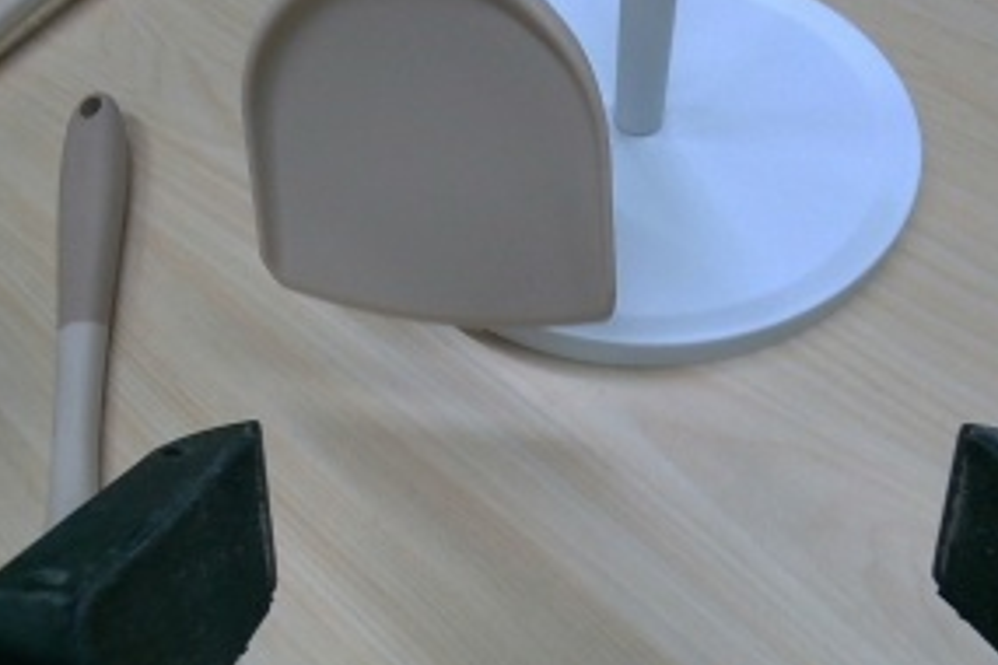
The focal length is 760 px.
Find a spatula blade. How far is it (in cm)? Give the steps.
Position in the image: (435, 155)
Edges: (253, 159), (611, 159)
Size in the image = 611 - 253 = 358 px
Actual size ≈ 8.7 cm
Depth = focal length * actual size / size in the image = 760 * 8.7 / 358 = 18.5 cm
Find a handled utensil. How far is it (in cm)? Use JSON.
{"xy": [82, 288], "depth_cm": 26.2}
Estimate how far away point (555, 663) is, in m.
0.21
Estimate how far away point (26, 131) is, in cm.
31.9
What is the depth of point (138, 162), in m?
0.31
